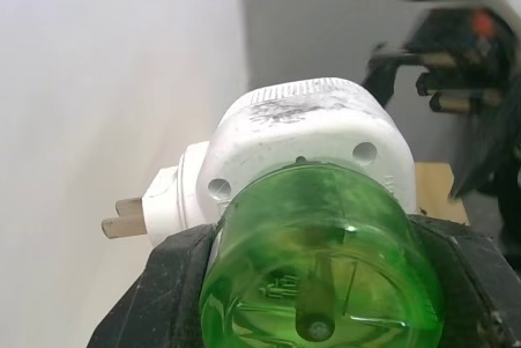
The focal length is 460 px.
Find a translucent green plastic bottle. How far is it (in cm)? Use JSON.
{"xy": [320, 300], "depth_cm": 7.7}
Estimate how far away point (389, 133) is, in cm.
10.3
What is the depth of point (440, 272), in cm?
7.8
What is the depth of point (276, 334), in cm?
8.1
